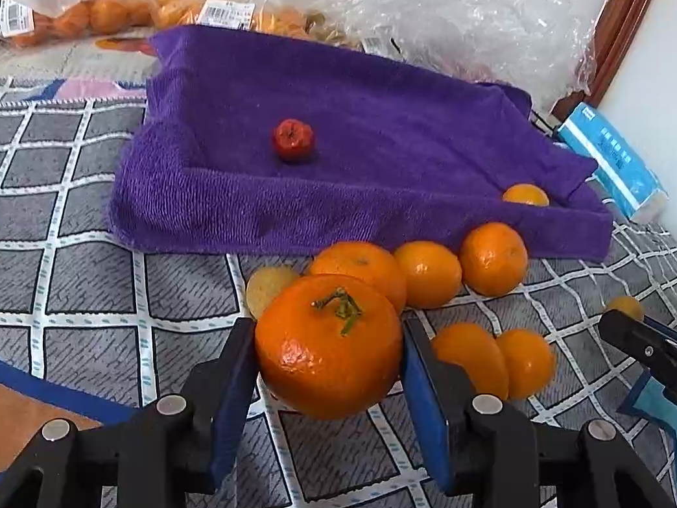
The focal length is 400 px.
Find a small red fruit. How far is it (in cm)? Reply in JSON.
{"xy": [293, 138], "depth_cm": 22.1}
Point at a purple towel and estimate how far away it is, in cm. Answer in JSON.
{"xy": [419, 153], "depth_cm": 29.3}
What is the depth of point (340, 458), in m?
0.118
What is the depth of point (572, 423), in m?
0.152
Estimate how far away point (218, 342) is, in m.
0.140
